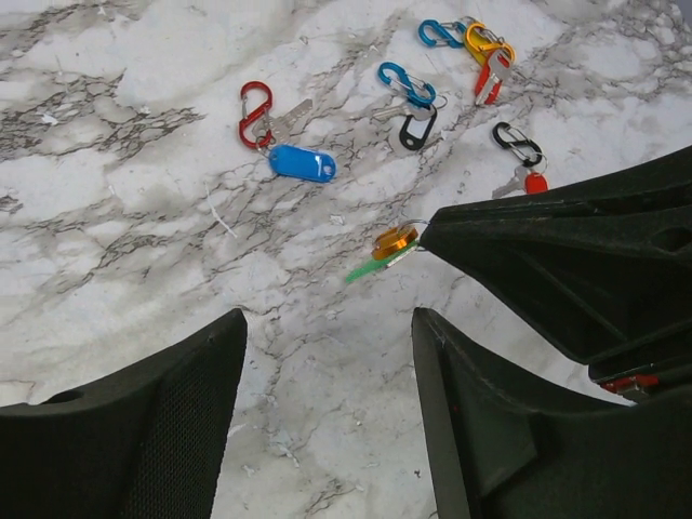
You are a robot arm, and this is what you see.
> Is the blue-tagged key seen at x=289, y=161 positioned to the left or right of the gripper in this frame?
Left.
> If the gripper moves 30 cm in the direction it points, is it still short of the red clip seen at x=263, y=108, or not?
No.
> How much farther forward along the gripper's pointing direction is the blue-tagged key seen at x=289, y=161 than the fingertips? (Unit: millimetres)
Roughly 167 mm.
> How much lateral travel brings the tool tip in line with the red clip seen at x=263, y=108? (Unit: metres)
Left: 0.052 m.
